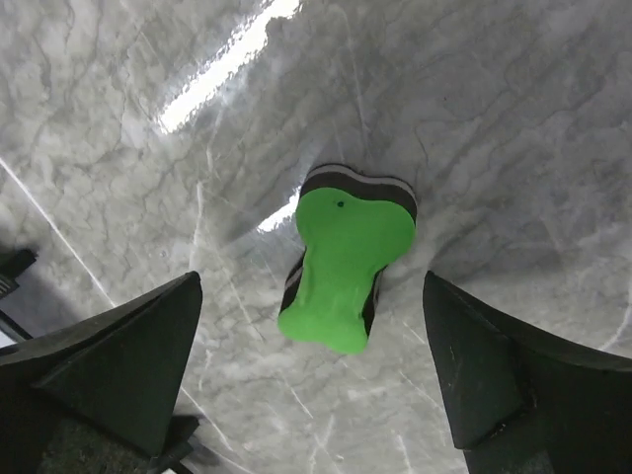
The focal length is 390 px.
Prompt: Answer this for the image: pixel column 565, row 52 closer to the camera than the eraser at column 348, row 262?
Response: Yes

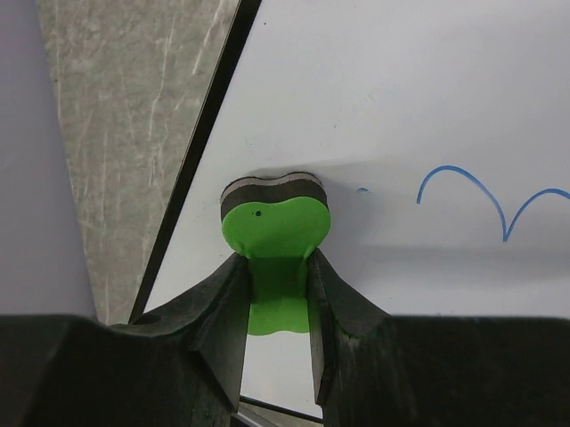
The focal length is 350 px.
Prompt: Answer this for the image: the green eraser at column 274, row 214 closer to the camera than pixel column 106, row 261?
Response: Yes

